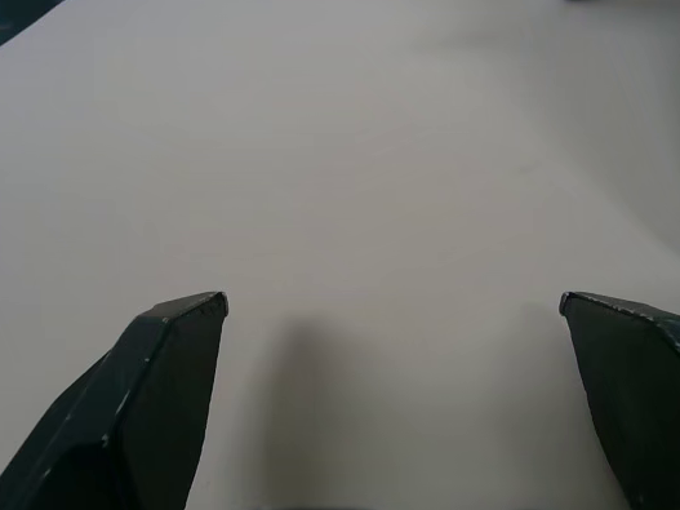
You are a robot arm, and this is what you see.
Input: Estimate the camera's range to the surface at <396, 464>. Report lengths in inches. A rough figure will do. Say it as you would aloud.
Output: four inches
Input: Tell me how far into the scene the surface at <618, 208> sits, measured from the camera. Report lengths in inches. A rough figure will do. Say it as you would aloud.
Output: five inches
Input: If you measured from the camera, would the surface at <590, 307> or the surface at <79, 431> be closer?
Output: the surface at <79, 431>
